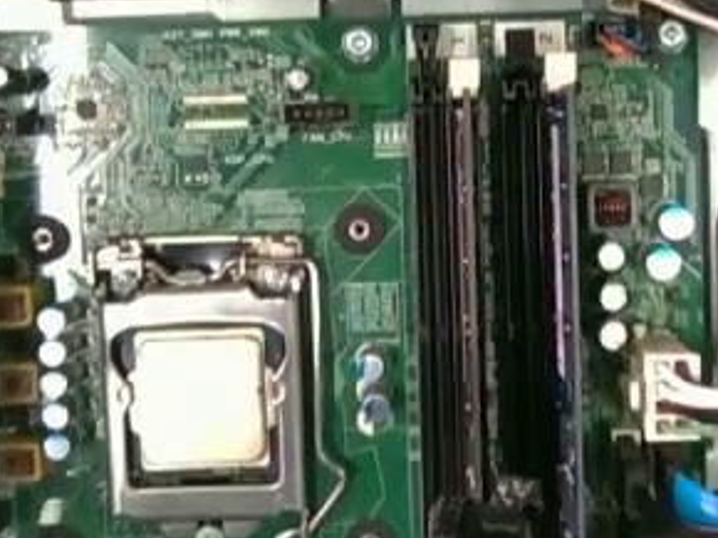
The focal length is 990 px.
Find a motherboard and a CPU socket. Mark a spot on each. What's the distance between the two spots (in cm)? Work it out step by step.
Motherboard: at (90, 343), depth ≈ 23.3 cm
CPU socket: at (201, 311), depth ≈ 22.9 cm
Offset across the image ≈ 2.9 cm
Depth offset = 23.3 - 22.9 = 0.4 cm
Distance = sqrt(offset across the image^2 + depth offset^2) = sqrt(2.9^2 + 0.4^2) = 2.9 cm
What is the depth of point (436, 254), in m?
0.229
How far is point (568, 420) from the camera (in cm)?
20.9
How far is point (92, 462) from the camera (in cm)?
23.5
